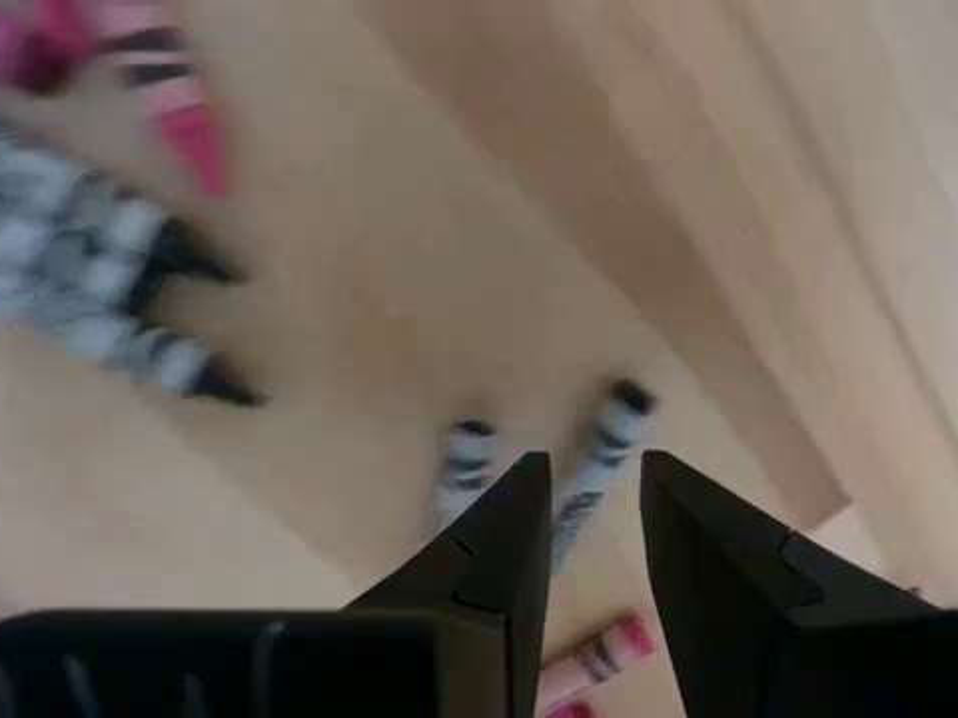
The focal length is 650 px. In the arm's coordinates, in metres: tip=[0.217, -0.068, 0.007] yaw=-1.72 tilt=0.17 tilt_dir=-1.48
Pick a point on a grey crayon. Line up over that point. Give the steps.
Grey crayon: pixel (589, 475)
Where the gripper would land: (580, 431)
Offset right in the image ≈ 0.002 m
Offset up in the image ≈ -0.010 m
Image right, in the arm's axes = (cos(yaw), sin(yaw)) = (cos(-1.72), sin(-1.72)) = (-0.149, -0.989)
Image up, in the arm's axes = (-sin(yaw), cos(yaw)) = (0.989, -0.149)
Move = offset right · image right + offset up · image up = 0.002 · (-0.149, -0.989) + (-0.010) · (0.989, -0.149) = (-0.010, 0.000) m
Goal = tip + move = (0.217, -0.068) + (-0.010, 0.000) = (0.207, -0.068) m
Distance to move = √((-0.010)² + 0.000²) = 0.010 m
Already lined up (within 0.02 m)? 0.010 < 0.02, so yes
